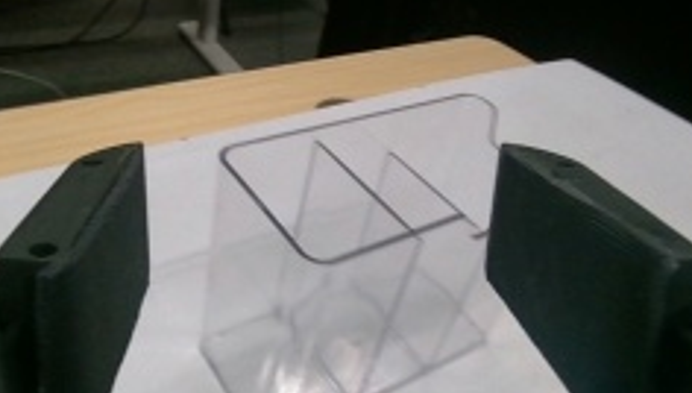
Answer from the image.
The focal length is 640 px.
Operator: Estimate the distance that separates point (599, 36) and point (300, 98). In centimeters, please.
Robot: 77.0
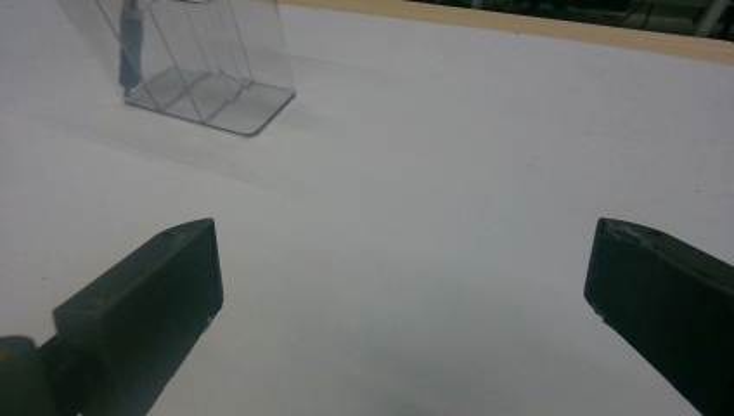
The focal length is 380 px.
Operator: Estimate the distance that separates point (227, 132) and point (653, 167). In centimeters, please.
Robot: 26.4
